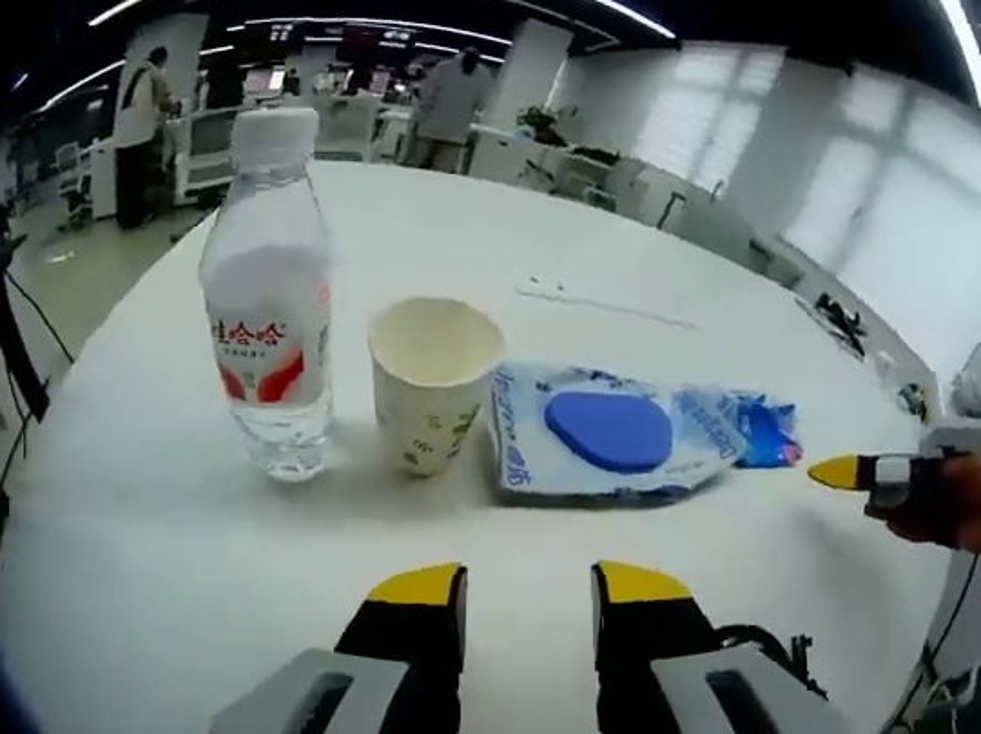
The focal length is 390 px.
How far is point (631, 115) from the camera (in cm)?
370.6
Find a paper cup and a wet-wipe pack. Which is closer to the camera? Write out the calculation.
Paper cup: at (437, 347), depth ≈ 21.1 cm
Wet-wipe pack: at (582, 435), depth ≈ 26.6 cm
Depths: 21.1 < 26.6
Closer: paper cup
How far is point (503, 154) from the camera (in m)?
2.611
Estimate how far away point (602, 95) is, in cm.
415.8
